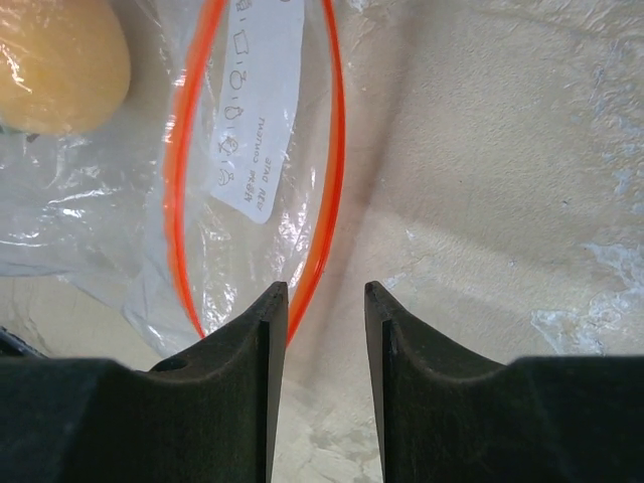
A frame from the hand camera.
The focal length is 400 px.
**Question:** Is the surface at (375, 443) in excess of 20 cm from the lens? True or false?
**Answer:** True

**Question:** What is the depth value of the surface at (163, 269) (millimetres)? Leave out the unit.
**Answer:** 268

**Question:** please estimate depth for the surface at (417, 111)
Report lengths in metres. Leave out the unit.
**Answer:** 0.166

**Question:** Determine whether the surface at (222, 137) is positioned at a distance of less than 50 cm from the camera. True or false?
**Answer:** True

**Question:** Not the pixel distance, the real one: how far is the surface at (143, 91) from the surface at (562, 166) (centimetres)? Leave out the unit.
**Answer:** 21.9

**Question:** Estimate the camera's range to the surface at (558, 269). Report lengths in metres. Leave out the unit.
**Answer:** 0.163

